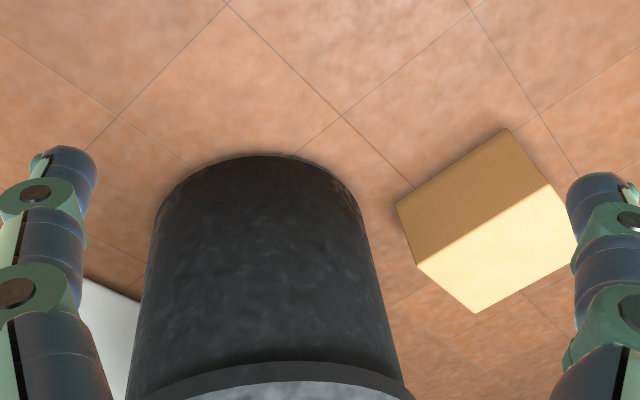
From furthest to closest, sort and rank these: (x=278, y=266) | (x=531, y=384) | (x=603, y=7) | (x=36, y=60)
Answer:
(x=531, y=384)
(x=603, y=7)
(x=36, y=60)
(x=278, y=266)

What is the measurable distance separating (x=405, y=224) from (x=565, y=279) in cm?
93.5

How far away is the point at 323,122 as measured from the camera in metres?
1.36

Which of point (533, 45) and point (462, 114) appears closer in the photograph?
point (533, 45)

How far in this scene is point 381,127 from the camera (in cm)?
139.5

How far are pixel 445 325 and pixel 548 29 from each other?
1.31 meters

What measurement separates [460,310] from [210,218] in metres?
1.29

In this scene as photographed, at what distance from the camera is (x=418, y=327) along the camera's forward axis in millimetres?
2104

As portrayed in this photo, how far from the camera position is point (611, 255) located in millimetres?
70

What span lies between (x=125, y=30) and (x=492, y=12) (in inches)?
35.02

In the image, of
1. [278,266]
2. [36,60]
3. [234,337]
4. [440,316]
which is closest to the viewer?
[234,337]

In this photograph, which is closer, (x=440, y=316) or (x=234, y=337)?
(x=234, y=337)

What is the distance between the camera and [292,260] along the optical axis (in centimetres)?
109.8

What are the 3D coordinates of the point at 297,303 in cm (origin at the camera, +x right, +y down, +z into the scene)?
(-4.7, 21.6, 101.2)

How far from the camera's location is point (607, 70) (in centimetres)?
136.3

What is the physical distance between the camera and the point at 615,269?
6.7 centimetres

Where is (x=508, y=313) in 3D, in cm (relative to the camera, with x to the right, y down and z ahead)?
(82.4, 49.6, 212.0)

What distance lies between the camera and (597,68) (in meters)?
1.35

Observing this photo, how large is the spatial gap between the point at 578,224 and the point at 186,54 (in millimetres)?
1215

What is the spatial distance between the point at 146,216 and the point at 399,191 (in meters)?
0.80

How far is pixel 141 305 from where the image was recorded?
47.94 inches

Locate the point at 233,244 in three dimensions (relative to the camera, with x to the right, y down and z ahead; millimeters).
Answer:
(-201, 103, 1125)
